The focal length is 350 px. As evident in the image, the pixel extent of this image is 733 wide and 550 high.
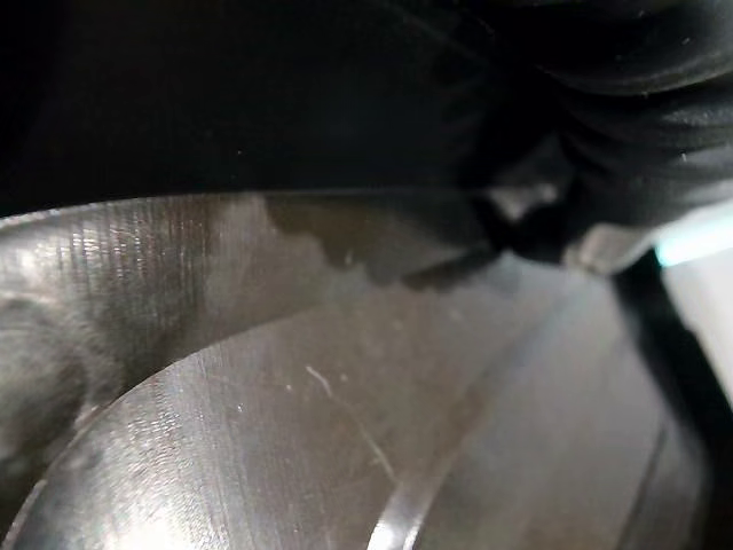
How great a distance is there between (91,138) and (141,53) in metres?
0.01

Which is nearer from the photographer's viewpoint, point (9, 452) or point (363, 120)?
point (9, 452)

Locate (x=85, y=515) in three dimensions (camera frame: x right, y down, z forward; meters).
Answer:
(-0.033, 0.026, 0.039)

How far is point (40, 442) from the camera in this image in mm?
37

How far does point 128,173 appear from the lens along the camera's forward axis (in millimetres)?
42

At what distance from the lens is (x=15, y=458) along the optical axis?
0.116 ft

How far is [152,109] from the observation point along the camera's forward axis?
0.139 feet

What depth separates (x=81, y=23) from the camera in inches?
1.49

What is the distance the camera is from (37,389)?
37mm

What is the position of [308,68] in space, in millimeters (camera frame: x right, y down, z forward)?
(-10, -31, 50)

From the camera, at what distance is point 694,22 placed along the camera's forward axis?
2.03 inches

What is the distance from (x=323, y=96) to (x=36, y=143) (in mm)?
35

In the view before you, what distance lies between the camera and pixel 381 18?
0.07 meters

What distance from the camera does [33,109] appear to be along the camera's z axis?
36 mm

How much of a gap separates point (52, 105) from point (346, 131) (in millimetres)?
36

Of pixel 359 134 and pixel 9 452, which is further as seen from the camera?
pixel 359 134

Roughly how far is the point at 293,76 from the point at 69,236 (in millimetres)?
35

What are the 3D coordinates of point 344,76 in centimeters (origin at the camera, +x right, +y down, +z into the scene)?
(-0.5, -3.1, 5.1)

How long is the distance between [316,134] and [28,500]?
5.6cm
